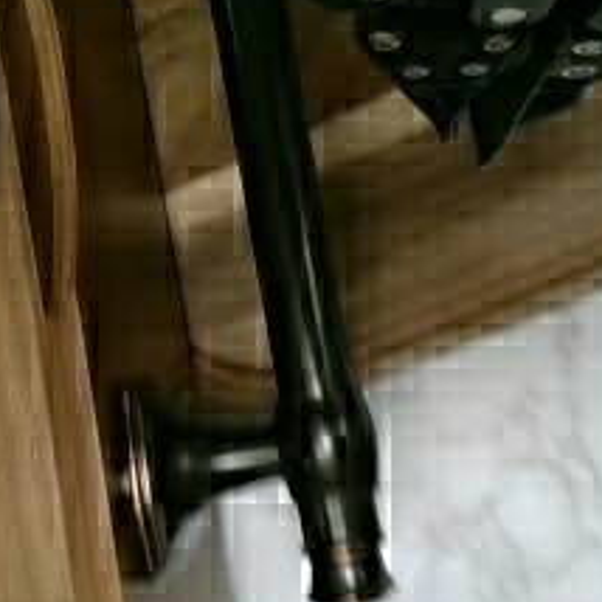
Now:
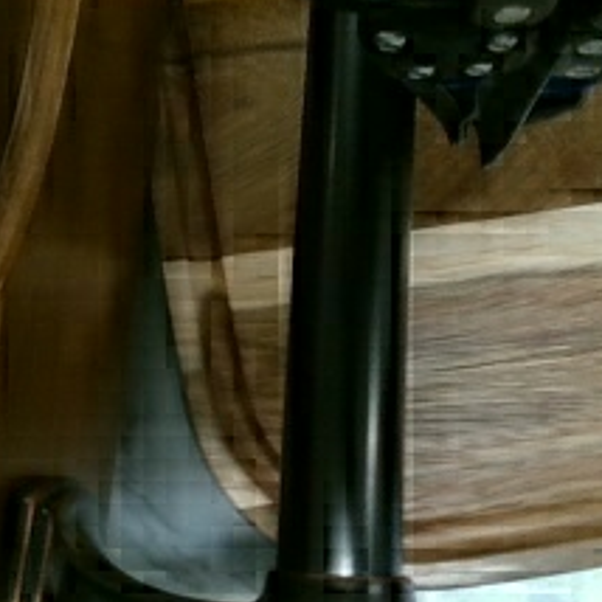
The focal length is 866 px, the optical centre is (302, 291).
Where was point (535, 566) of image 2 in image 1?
[379, 372]
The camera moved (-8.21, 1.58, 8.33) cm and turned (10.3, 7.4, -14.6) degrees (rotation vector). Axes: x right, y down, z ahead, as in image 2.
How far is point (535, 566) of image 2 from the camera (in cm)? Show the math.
In image 1: (379, 372)
Lens distortion: small
Corrected for the turn = (379, 372) rotated by (-10.3, -7.4, 14.6) degrees = (225, 535)
Shift in x = 225 - 535 = -310 px
Pixels from centre = 225 - 302 = -77 px
Depth = (focal length * move right - pixels from centre * move ahead) / shift = (866 * (-8.21) - (-77) * 8.33) / (-310) = (-7109.86 - (-641.41)) / (-310) = -6468.45 / (-310) = 20.9 cm
